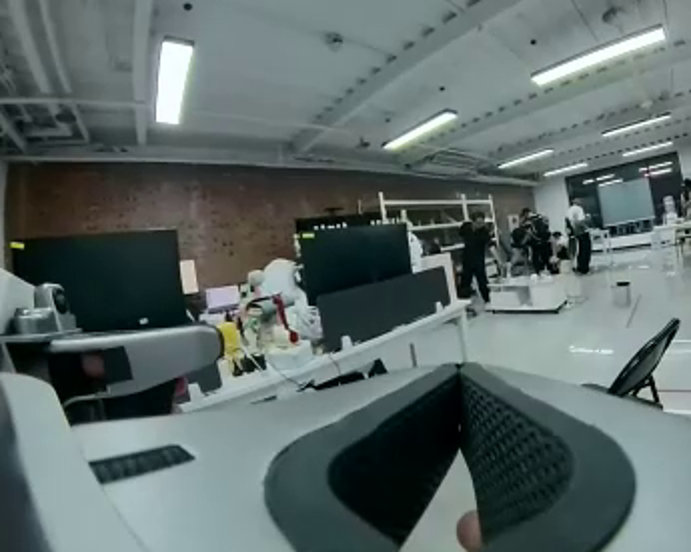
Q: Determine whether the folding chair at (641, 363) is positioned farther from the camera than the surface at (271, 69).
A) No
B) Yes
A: A)
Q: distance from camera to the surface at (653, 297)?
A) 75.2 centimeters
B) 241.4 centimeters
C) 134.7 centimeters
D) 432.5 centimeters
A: B)
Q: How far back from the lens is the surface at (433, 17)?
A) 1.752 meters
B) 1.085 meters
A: A)
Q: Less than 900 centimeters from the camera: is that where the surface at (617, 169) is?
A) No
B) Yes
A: B)
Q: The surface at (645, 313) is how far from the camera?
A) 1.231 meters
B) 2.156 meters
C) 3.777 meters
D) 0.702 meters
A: B)
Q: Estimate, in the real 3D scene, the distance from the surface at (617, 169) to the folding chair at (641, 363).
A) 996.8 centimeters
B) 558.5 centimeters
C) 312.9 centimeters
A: B)
